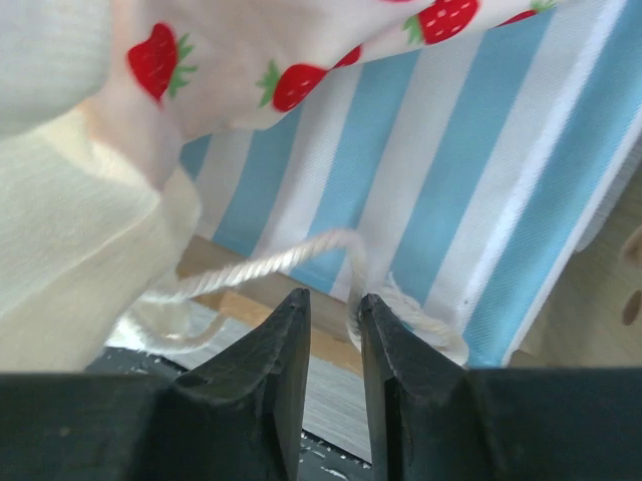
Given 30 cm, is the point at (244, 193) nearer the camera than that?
yes

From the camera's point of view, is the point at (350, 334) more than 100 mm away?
yes

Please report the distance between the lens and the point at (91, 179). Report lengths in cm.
I'd say 7.6 cm.

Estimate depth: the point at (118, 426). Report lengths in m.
0.033 m, roughly.

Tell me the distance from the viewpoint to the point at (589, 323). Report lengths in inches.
It's 6.7 in away.

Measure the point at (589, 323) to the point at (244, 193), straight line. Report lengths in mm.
Around 157 mm, point to point.

